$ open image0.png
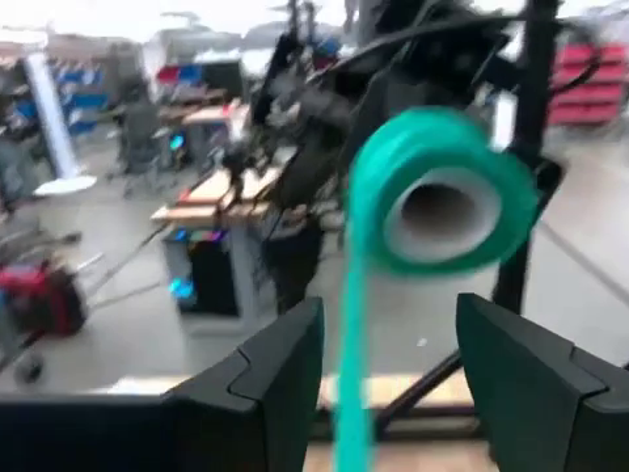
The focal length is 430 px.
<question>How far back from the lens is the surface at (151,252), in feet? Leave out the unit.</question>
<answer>10.8</answer>
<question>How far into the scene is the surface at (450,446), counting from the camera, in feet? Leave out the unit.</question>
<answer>2.3</answer>
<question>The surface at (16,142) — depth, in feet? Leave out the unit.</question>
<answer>10.7</answer>
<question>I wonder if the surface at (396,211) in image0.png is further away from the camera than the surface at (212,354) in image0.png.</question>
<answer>nope</answer>
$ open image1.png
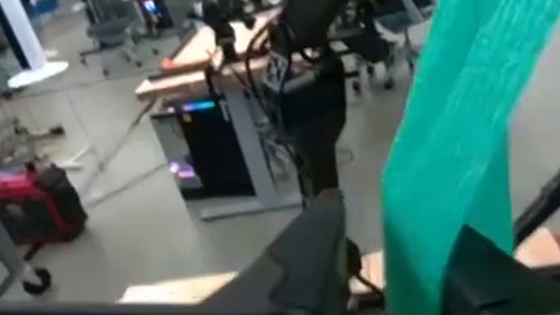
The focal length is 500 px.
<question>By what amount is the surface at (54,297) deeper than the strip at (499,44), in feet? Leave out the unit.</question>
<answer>6.7</answer>
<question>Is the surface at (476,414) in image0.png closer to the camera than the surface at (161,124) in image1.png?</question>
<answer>yep</answer>
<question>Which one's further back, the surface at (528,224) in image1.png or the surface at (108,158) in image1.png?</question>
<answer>surface at (108,158) in image1.png</answer>
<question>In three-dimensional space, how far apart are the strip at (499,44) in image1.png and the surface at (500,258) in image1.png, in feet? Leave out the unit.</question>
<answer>0.1</answer>
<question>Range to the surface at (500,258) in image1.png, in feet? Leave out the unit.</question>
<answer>0.2</answer>
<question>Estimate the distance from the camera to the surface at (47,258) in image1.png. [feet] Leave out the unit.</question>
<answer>7.8</answer>
